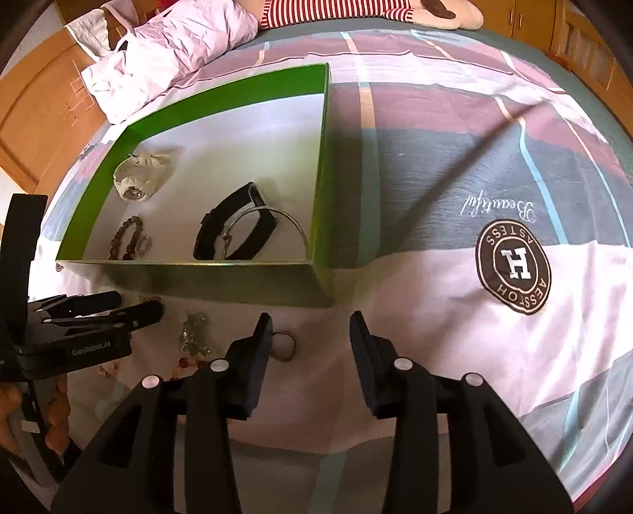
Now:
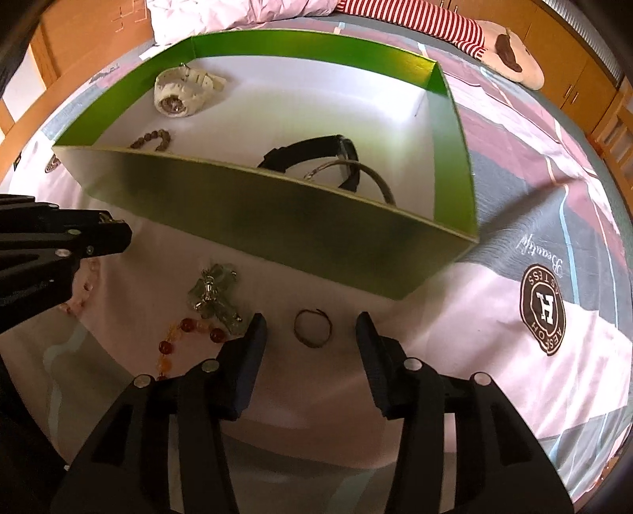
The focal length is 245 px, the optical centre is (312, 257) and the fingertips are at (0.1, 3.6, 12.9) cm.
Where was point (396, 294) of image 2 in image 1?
[323, 304]
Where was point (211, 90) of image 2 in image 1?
[161, 167]
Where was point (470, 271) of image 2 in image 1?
[401, 259]
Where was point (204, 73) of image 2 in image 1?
[150, 156]
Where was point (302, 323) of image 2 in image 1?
[274, 343]
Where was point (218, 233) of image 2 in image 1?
[188, 291]
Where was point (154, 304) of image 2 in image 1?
[160, 353]
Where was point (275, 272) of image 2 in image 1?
[231, 310]
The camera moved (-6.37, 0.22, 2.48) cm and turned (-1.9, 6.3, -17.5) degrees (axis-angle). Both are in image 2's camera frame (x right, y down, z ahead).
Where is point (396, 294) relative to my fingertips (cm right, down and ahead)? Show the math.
Same point in image 1: (323, 304)
Lens distortion: small
Without the rotation = (323, 304) rotated by (1.9, -6.3, 17.5) degrees = (283, 293)
Parallax in x = 283 - 396 = -113 px
Pixels from centre = 283 - 312 = -29 px
Depth = (focal length · move right - pixels from centre · move ahead) / parallax = (245 · (-6.37) - (-29) · 2.48) / (-113) = (-1560.65 - (-71.92)) / (-113) = -1488.73 / (-113) = 13.2 cm
Right of the camera ≈ 4.8 cm
Down from the camera ≈ 2.1 cm
Offset = (right, down, depth) - fingertips = (4.8, 2.1, 13.2) - (0.1, 3.6, 12.9) = (4.7, -1.5, 0.3) cm
Between the fingers? maybe
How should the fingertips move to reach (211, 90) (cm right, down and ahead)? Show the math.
Same point in image 1: (161, 167)
Lens distortion: too large to triangulate
Depth by eye ≈ 19.3 cm
Right of the camera ≈ -10.5 cm
Down from the camera ≈ -17.3 cm
Offset = (right, down, depth) - fingertips = (-10.5, -17.3, 19.3) - (0.1, 3.6, 12.9) = (-10.6, -20.9, 6.4) cm
Between the fingers? no
